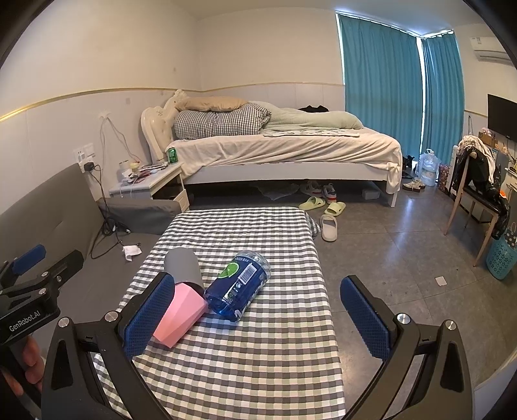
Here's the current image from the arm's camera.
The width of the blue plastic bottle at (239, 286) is 2.5 in.
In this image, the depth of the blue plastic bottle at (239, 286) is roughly 11.0 in.
